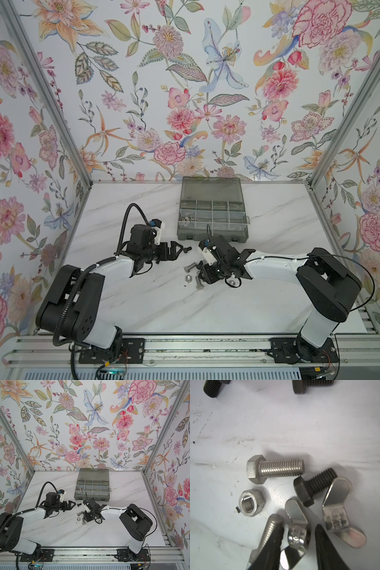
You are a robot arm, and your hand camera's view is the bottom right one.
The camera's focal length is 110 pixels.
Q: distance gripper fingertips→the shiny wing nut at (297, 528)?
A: The gap from the gripper tips to the shiny wing nut at (297, 528) is around 0.2 inches.
